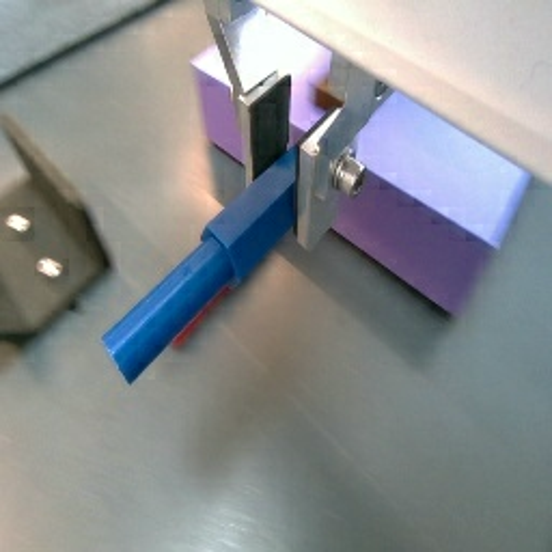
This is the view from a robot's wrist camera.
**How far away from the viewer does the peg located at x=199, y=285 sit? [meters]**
0.122 meters

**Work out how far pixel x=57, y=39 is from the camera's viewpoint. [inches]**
15.3 inches

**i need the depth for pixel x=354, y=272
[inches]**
9.1 inches

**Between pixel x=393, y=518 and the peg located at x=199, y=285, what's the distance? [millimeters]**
125 millimeters

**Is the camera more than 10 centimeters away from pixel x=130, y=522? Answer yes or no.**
Yes

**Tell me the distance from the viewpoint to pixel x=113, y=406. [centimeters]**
19.0 centimeters

